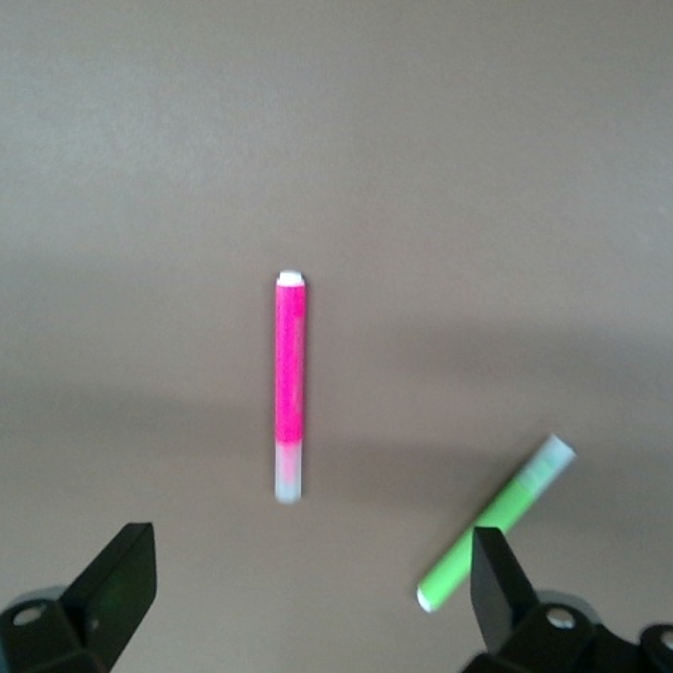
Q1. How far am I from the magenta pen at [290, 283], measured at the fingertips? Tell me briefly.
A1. Roughly 16.6 centimetres.

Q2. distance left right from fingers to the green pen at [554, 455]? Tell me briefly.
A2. It's 12.8 centimetres to the right.

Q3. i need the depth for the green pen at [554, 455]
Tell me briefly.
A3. 31.8 centimetres or so.

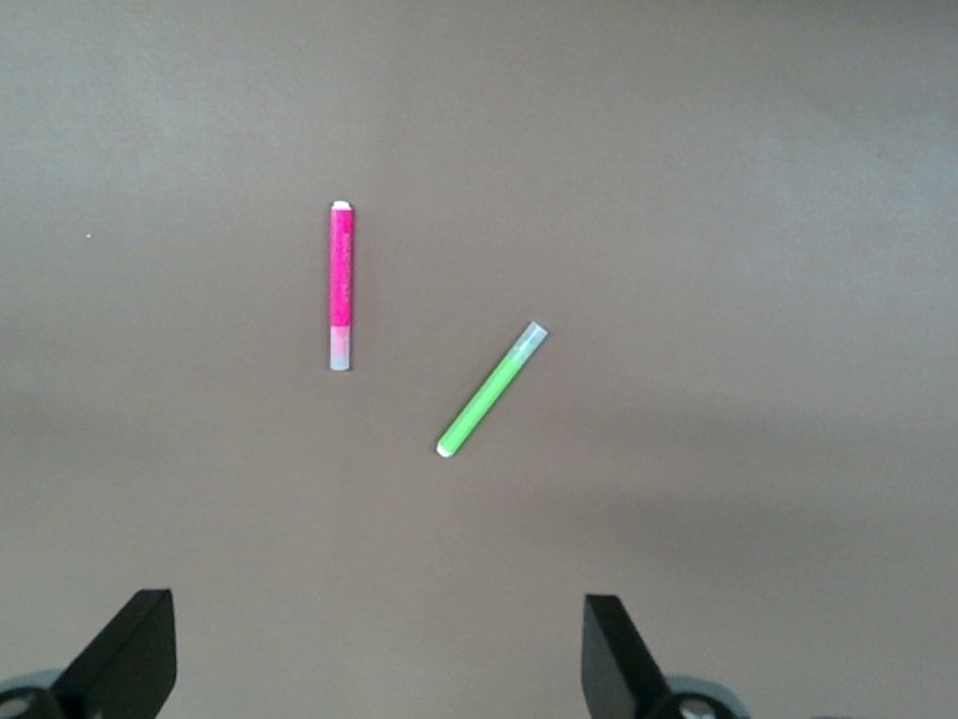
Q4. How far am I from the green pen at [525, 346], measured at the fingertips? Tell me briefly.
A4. Roughly 40.8 centimetres.

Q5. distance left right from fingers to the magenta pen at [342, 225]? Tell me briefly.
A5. It's 5.6 centimetres to the left.

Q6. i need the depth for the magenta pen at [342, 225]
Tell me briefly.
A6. 54.3 centimetres or so.

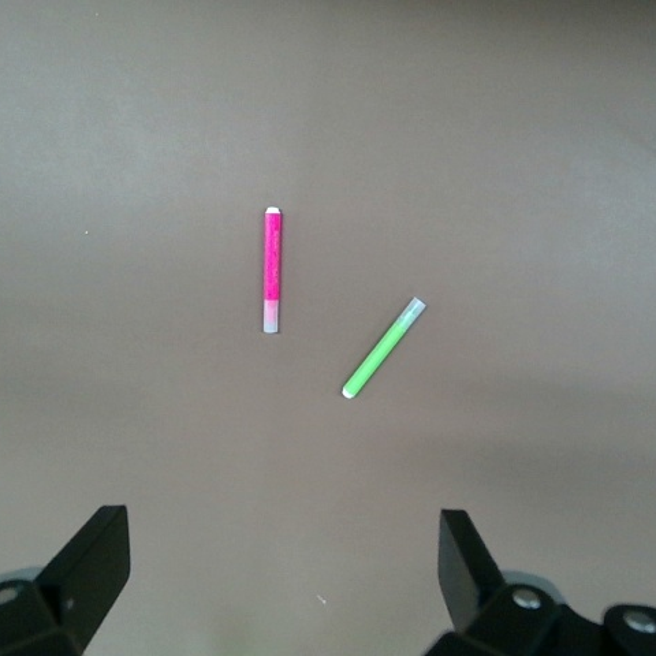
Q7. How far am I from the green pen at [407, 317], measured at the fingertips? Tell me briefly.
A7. Roughly 42.2 centimetres.

